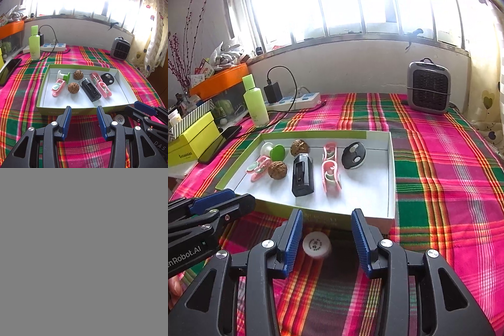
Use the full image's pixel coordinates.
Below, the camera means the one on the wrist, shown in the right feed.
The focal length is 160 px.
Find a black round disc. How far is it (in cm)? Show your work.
Location: (354, 155)
Edges: (342, 164), (365, 147)
Span in the image = √((365 − 342)² + (164 − 147)²) = 29 px
Actual span ≈ 4.1 cm
Distance from the camera = focal length × actual span ÷ span in the image = 160 × 4.1 ÷ 29 = 22.6 cm
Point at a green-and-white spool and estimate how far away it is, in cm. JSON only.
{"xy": [273, 152], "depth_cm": 25.0}
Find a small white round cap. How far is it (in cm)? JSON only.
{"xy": [316, 244], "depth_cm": 14.2}
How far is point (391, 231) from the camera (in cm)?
15.5
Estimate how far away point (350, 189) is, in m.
0.205
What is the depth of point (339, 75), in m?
0.529
